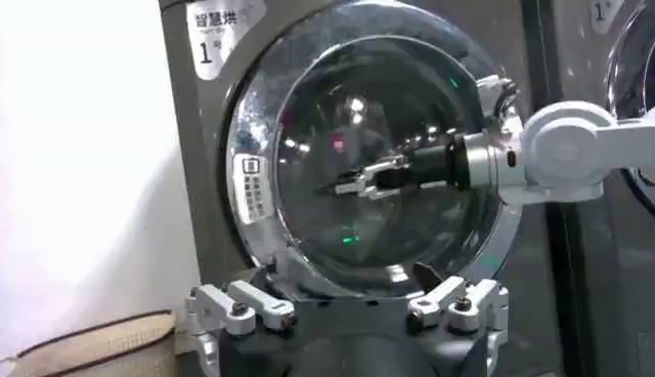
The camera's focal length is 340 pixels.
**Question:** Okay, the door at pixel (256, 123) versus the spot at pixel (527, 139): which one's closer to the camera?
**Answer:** the spot at pixel (527, 139)

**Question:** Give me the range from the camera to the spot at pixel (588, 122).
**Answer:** 341mm

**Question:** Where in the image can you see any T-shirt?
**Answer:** I'd need a view that shows the T-shirt, and this one doesn't.

